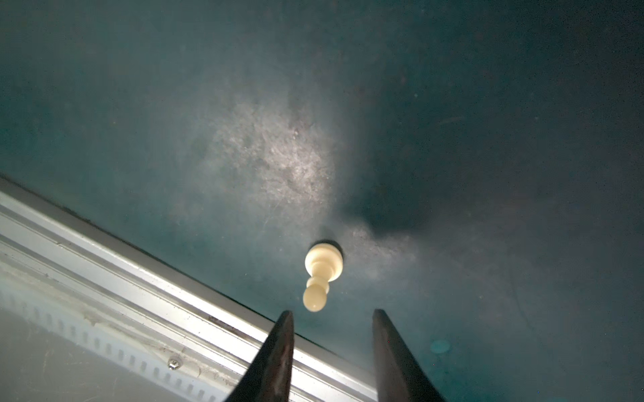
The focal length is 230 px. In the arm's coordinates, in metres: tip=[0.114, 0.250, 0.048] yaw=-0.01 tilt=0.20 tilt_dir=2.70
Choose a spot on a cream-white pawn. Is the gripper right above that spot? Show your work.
Cream-white pawn: at (323, 263)
Where the gripper would land: (336, 278)
Error right in the picture: about -0.008 m
Error up in the picture: about 0.005 m
Picture right, in the arm's axes = (cos(yaw), sin(yaw)) = (cos(-0.01), sin(-0.01)) = (1.000, -0.010)
Picture up, in the arm's axes = (-sin(yaw), cos(yaw)) = (0.010, 1.000)
Move = error right * picture right + error up * picture up = -0.008 * (1.000, -0.010) + 0.005 * (0.010, 1.000) = (-0.008, 0.005) m
New position = tip + move = (0.114, 0.250) + (-0.008, 0.005) = (0.106, 0.255) m
Length of the move = sqrt((-0.008)^2 + 0.005^2) = 0.009 m
Lined up (within 0.02 m)? 0.009 < 0.02, so yes
